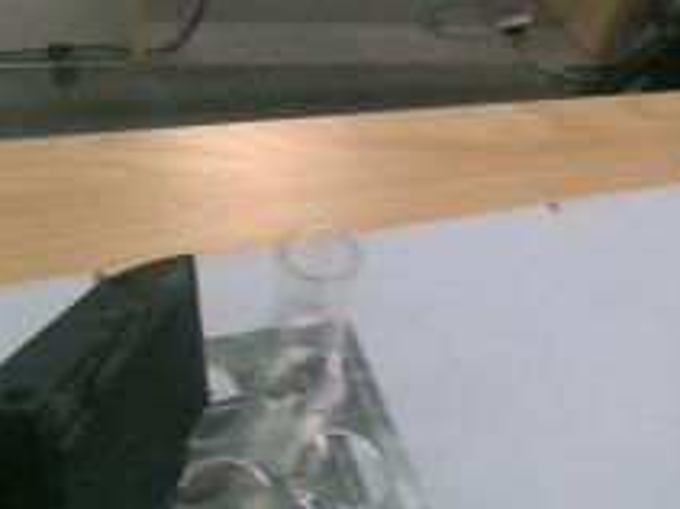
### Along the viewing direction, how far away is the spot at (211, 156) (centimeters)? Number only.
34.7

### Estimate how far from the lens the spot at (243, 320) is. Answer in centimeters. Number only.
25.7

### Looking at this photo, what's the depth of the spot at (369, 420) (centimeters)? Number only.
15.3

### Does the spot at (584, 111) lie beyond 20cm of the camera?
Yep

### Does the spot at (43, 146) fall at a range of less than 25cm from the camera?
Nope

